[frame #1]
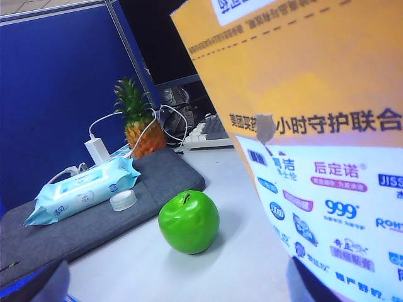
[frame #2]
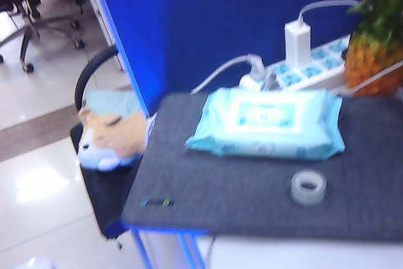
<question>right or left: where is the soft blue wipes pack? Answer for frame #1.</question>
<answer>Left.</answer>
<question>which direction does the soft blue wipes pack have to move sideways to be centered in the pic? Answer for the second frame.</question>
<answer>Left.</answer>
